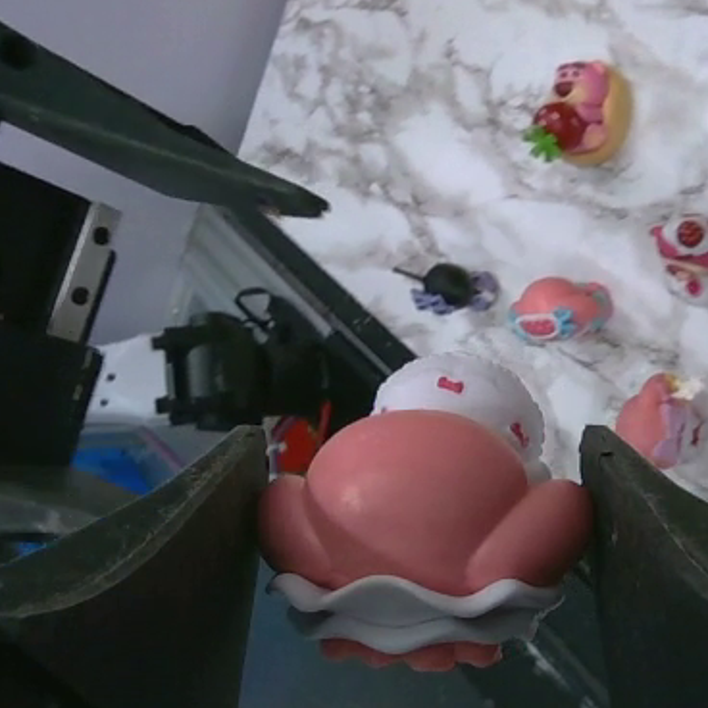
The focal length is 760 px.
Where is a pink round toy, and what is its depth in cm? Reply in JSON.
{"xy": [558, 308], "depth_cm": 43.3}
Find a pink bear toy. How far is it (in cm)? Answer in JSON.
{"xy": [426, 539], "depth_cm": 11.3}
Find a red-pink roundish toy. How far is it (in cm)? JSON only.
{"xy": [705, 251], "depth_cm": 37.4}
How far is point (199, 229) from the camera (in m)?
0.843
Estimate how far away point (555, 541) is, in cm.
11.9
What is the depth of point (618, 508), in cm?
10.3
